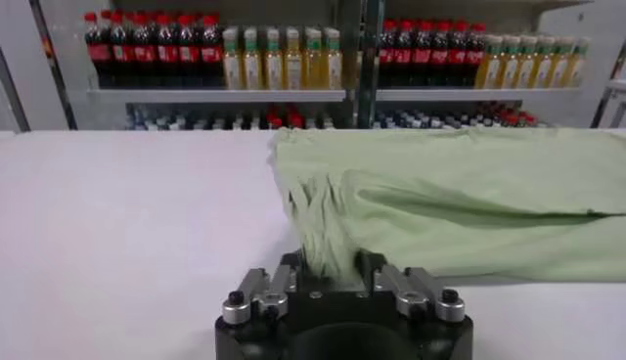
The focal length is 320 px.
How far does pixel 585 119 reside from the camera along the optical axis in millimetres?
1324

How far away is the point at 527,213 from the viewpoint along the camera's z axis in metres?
0.292

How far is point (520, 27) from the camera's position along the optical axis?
121.0 centimetres

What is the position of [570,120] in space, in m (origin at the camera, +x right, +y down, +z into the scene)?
(1.084, -0.257, 1.344)

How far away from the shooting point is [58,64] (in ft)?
3.192

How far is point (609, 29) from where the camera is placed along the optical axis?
1198 mm

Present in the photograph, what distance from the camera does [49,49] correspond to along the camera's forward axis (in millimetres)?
934

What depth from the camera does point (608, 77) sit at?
1.217 metres

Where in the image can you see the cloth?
(328,249)

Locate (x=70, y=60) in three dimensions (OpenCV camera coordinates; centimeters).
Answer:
(-77.8, -38.7, 101.3)

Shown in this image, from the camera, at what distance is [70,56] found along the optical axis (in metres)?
1.013
